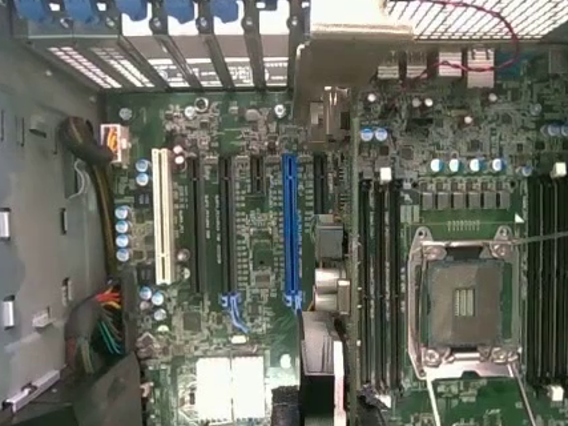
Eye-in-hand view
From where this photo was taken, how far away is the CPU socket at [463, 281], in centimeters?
35.3 centimeters

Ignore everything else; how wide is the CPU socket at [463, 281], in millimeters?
76 millimeters

